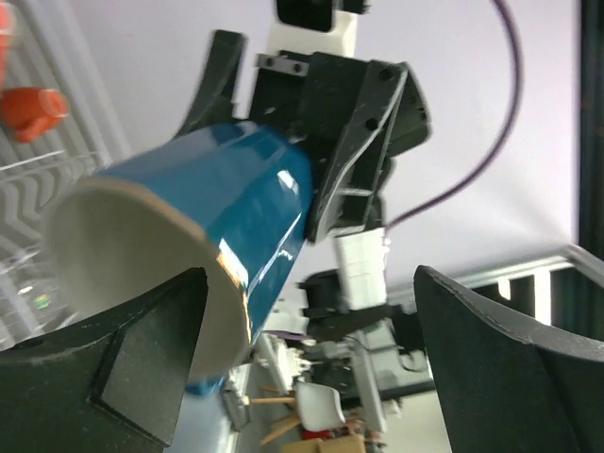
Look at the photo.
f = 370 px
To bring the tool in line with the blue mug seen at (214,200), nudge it left.
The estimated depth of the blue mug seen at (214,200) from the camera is 4.4 inches.
